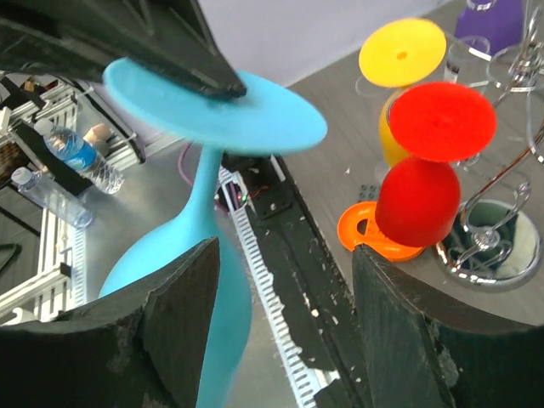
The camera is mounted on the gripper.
- How far does the point at (153, 133) lie from the point of view of this shot?
- About 95.2cm
- What's the z-distance of the point at (274, 100) from the camera?
- About 14.2cm
- Tell me if the point at (252, 103) is nearer to the camera than 6cm.
- No
- Measure the straight-line distance from the point at (116, 196) to the point at (274, 100).
- About 84.0cm
- Depth reading at the point at (70, 133)?
- About 78.4cm
- What's the distance from my viewpoint to the point at (510, 112)?
- About 63.7cm
